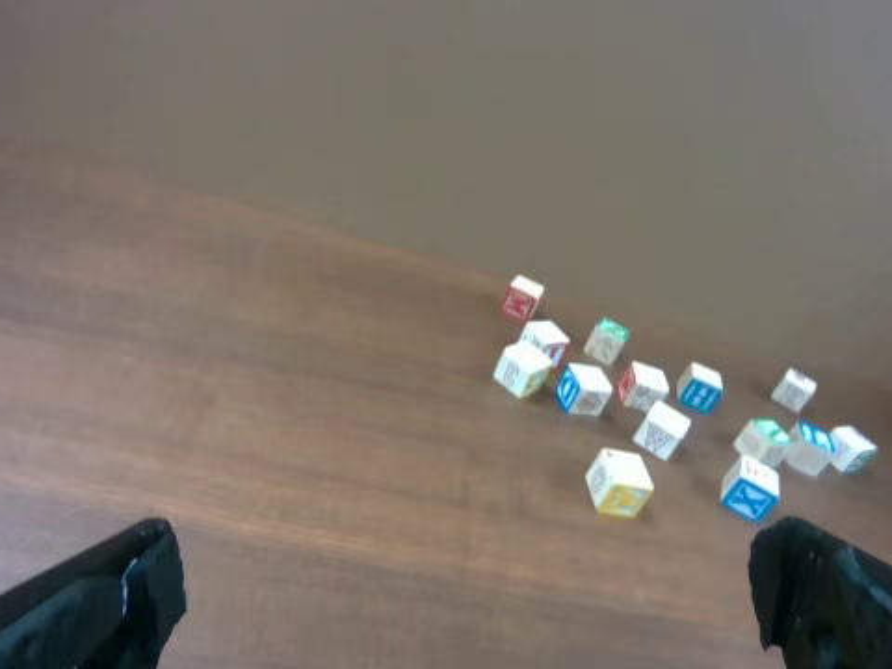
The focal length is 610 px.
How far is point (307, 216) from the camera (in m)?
0.610
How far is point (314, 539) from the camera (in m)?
0.309
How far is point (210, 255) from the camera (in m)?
0.500
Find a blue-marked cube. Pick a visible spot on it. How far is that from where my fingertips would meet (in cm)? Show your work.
Where the fingertips would meet: pixel (471, 549), depth ≈ 9.5 cm
Blue-marked cube: pixel (749, 491), depth ≈ 43.3 cm
Ahead = object depth - fingertip depth = 43.3 - 9.5 = 33.8 cm
Right of the fingertips ≈ 19.8 cm
Down from the fingertips ≈ 7.8 cm
Straight-line distance = √(ahead² + right² + down²) = √(33.8² + 19.8² + 7.8²) = 39.9 cm
